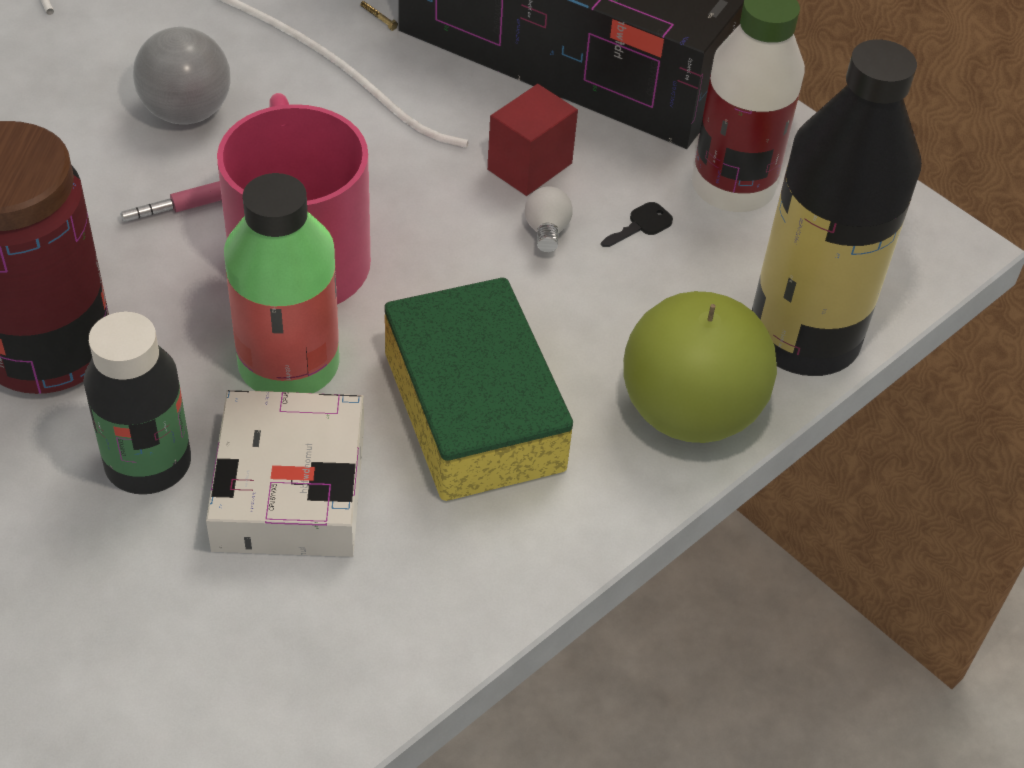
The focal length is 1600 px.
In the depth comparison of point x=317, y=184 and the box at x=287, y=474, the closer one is the box at x=287, y=474.
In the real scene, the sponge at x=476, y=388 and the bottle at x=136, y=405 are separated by 16 cm, point to point.
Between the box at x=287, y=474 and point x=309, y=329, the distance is 8 cm.
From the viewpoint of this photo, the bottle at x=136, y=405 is 74 cm away.
